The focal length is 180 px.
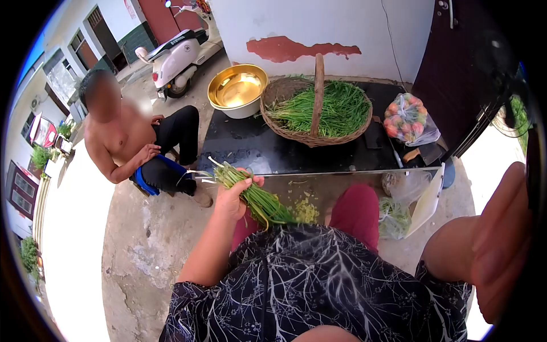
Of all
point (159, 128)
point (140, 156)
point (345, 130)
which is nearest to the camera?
point (345, 130)

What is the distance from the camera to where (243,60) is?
146.6 cm

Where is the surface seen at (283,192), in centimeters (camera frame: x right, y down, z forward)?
(6.6, 14.7, 110.4)

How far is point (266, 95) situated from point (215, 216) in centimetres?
54.3

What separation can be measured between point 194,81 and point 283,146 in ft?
6.025

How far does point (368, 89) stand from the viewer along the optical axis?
166.1cm

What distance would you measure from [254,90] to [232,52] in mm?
941

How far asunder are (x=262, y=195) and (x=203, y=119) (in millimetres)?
1532

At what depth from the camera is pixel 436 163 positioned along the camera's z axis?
580 mm

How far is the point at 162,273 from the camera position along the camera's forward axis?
96.8 centimetres

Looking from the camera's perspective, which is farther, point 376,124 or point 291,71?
point 291,71

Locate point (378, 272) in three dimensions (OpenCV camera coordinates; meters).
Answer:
(0.160, 0.157, 0.195)

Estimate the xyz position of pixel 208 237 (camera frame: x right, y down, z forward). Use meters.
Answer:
(-0.136, 0.144, 0.333)

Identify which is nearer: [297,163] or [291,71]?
[297,163]

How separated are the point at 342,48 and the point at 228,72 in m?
1.223

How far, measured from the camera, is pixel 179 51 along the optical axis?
1.407m

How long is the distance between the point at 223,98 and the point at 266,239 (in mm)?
755

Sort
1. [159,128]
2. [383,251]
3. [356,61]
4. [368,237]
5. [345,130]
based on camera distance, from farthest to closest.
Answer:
[356,61] → [159,128] → [383,251] → [345,130] → [368,237]

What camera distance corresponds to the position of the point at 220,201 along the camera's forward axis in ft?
1.135

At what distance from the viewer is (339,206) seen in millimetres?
605

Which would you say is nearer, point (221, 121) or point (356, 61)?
point (221, 121)

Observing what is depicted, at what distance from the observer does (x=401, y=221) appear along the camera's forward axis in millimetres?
792

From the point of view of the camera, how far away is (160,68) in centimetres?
139.7
